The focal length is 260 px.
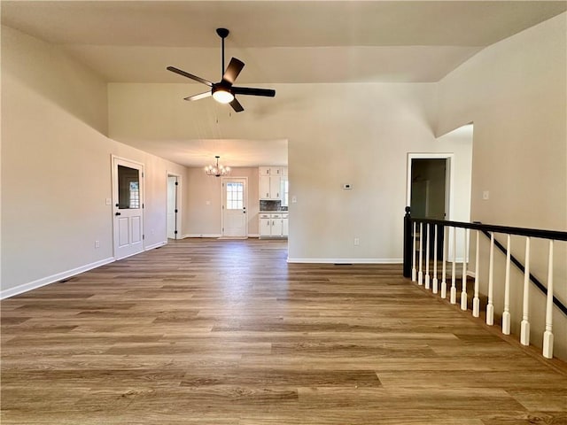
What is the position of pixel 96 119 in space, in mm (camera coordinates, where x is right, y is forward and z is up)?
(-3186, 4398, 1589)

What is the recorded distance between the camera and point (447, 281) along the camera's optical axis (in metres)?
3.79

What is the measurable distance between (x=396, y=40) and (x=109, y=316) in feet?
14.7

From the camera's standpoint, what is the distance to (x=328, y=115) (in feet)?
15.3

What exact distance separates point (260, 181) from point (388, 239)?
4.68 metres

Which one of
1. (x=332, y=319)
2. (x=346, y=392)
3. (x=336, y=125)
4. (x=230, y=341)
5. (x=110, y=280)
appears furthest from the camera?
(x=336, y=125)

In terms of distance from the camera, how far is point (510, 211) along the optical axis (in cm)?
310

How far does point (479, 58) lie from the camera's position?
359cm

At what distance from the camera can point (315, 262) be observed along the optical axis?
476 cm

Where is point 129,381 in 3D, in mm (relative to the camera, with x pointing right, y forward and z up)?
(-946, 1593, -1039)

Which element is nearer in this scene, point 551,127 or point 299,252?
point 551,127

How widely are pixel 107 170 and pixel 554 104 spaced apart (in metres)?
6.35

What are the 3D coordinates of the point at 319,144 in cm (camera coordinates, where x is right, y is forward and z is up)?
(65, 469, 123)

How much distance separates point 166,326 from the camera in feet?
7.59

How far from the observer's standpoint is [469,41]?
3238 millimetres

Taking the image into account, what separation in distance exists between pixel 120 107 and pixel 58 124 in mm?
1235

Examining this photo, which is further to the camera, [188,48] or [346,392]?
[188,48]

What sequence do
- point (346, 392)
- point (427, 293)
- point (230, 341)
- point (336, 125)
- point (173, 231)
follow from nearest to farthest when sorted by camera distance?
point (346, 392)
point (230, 341)
point (427, 293)
point (336, 125)
point (173, 231)

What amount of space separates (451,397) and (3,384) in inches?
104

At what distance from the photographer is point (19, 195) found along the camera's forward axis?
313 cm

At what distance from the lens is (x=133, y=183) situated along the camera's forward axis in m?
5.61

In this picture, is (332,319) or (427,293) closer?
(332,319)

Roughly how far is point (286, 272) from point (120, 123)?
3998 millimetres
